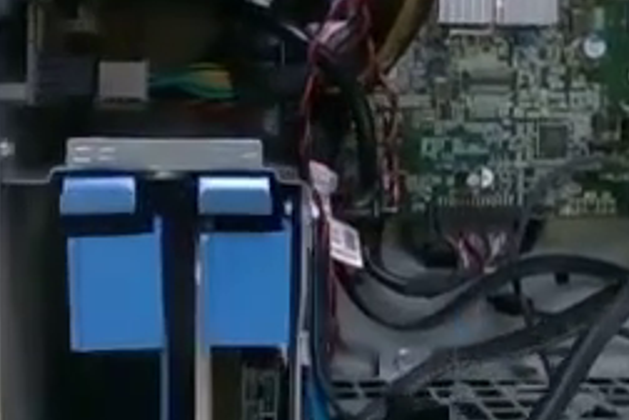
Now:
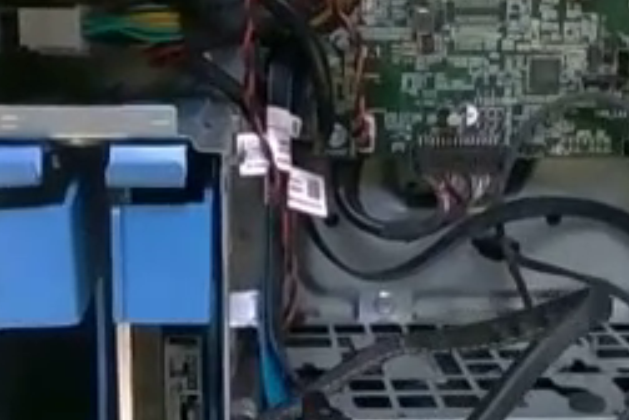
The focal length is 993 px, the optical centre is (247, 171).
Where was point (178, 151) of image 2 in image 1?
[263, 182]
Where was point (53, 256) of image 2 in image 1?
[142, 280]
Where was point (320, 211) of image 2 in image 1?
[356, 262]
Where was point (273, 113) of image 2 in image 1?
[314, 168]
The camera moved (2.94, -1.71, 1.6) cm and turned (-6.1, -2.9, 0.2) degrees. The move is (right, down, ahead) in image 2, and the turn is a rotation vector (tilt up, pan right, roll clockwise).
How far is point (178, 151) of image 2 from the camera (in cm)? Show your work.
Same point in image 1: (263, 182)
Lens distortion: small
Corrected for the turn = (263, 182) rotated by (6.1, 2.9, -0.2) degrees = (313, 76)
Disparity in x = 313 − 178 = 135 px
Pixels from centre = 313 − 247 = 66 px
Depth = (focal length × move right − pixels from centre × move ahead) ÷ disparity = (993 × 2.94 − 66 × 1.6) ÷ 135 = (2919.42 − 105.6) ÷ 135 = 2813.82 ÷ 135 = 20.8 cm
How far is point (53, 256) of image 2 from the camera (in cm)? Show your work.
Same point in image 1: (142, 280)
Lens distortion: small
Corrected for the turn = (142, 280) rotated by (6.1, 2.9, -0.2) degrees = (193, 174)
Disparity in x = 193 − 53 = 140 px
Pixels from centre = 193 − 247 = -54 px
Depth = (focal length × move right − pixels from centre × move ahead) ÷ disparity = (993 × 2.94 − (-54) × 1.6) ÷ 140 = (2919.42 − (-86.4)) ÷ 140 = 3005.82 ÷ 140 = 21.5 cm
